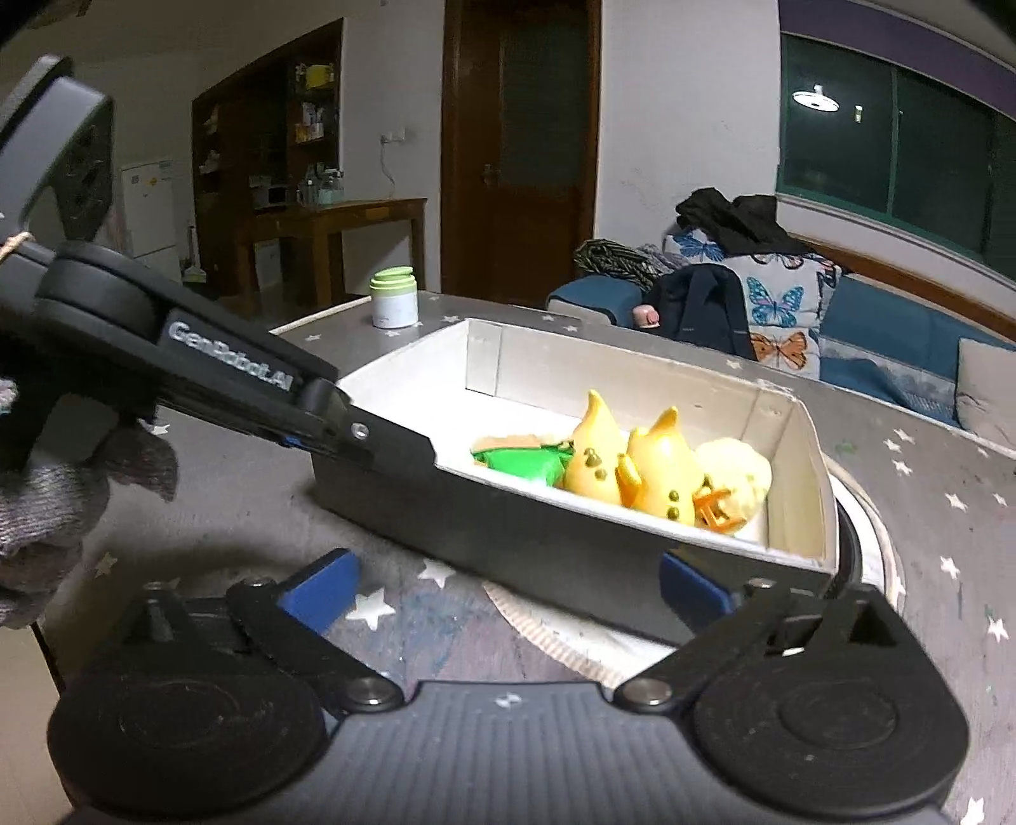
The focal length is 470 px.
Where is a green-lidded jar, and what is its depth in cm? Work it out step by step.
Position in the image: (393, 287)
Opposite edges: (371, 299), (417, 295)
Size in the image = √((417 - 371)² + (299 - 295)²) = 46 px
Real size ≈ 6.2 cm
Distance = focal length · real size / size in the image = 470 · 6.2 / 46 = 63.3 cm
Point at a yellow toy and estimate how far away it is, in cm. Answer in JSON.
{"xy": [661, 476], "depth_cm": 22.3}
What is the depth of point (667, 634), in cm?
20.8
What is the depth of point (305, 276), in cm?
314.5
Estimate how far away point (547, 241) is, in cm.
228.1
